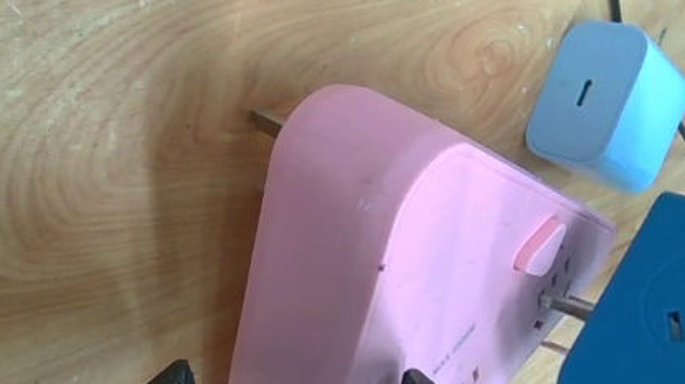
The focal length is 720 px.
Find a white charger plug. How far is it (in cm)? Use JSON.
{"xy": [613, 96], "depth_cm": 20.3}
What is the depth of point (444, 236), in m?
0.133
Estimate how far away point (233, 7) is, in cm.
14.0
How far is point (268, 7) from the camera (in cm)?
14.5
